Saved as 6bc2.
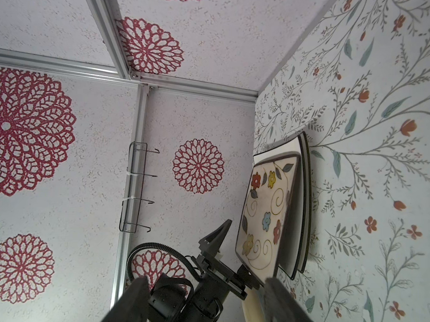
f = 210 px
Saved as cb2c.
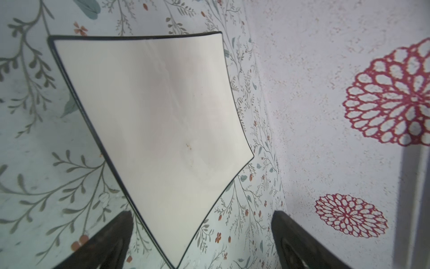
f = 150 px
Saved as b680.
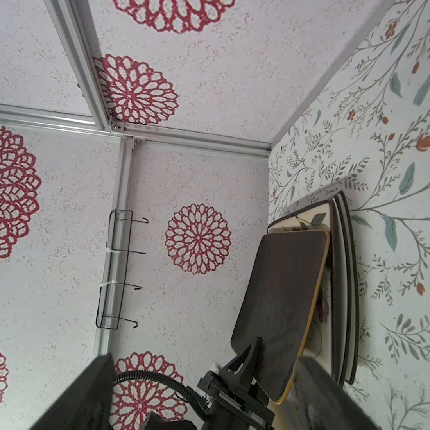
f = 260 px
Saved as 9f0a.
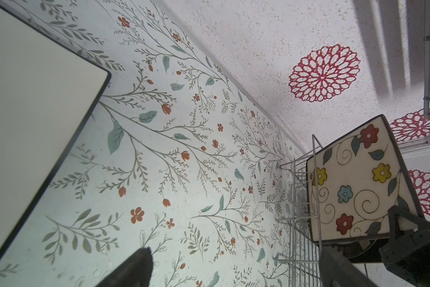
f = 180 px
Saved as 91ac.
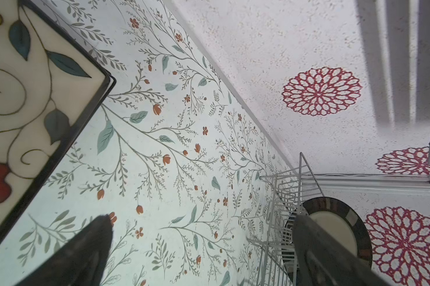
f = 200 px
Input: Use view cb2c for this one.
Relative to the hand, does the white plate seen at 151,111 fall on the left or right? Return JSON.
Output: {"answer": "left"}
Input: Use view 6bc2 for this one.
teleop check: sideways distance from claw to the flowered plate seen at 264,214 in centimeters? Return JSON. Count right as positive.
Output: {"right_cm": 11.9}
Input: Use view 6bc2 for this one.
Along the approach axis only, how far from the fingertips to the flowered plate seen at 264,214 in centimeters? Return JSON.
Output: {"answer_cm": 27.4}
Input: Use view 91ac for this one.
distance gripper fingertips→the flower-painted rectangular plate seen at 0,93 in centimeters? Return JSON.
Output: {"answer_cm": 18.0}
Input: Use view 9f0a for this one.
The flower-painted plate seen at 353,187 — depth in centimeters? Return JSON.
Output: {"answer_cm": 36.4}
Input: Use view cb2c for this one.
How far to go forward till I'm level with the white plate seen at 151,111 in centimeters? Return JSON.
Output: {"answer_cm": 9.4}
